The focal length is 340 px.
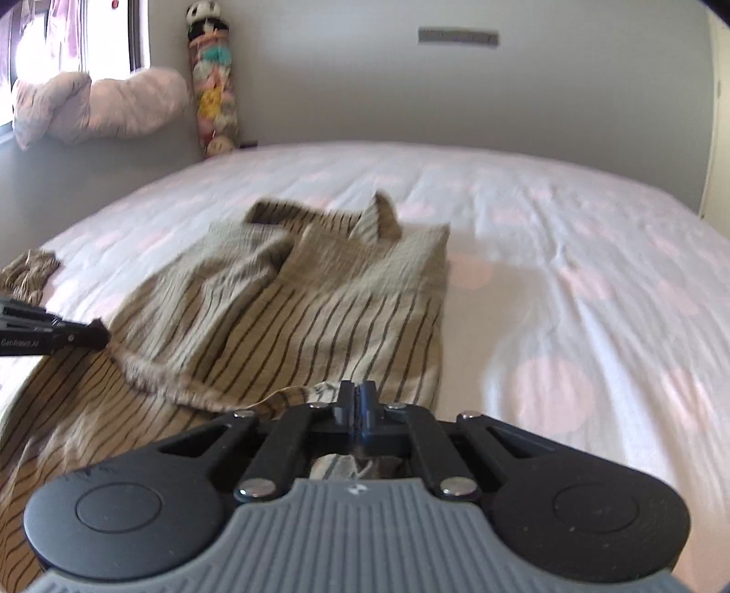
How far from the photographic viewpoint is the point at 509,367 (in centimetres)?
23.1

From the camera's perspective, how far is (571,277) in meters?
0.326

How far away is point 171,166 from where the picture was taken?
1.771 m

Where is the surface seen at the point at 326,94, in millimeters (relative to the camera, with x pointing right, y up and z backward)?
(-188, 1208, -1628)

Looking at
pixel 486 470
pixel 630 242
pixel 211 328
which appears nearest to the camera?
pixel 486 470

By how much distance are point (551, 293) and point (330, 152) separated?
0.806 m

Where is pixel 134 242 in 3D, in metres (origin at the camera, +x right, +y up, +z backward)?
(-0.380, 0.113, -0.472)

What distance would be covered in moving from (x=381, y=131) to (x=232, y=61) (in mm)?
1149

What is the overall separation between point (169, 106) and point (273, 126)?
66.9 centimetres

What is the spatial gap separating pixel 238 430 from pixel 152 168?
2.177m

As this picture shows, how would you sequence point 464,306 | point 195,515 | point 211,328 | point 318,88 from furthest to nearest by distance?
point 318,88, point 464,306, point 211,328, point 195,515

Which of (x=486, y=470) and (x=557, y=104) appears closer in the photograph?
(x=486, y=470)

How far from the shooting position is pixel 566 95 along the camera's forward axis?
121.4 centimetres

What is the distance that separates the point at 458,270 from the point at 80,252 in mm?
651

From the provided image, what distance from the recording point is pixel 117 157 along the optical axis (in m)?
1.394

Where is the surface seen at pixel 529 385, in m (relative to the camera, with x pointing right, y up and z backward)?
(0.119, -0.054, -0.215)

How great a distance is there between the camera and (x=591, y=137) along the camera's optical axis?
127.7 cm

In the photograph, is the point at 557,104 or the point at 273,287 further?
the point at 557,104

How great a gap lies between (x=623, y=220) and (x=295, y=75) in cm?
186.1

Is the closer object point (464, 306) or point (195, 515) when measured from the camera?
point (195, 515)

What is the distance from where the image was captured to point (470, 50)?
49.83 inches

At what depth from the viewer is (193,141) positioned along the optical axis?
1851 millimetres

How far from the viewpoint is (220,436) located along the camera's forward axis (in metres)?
0.073
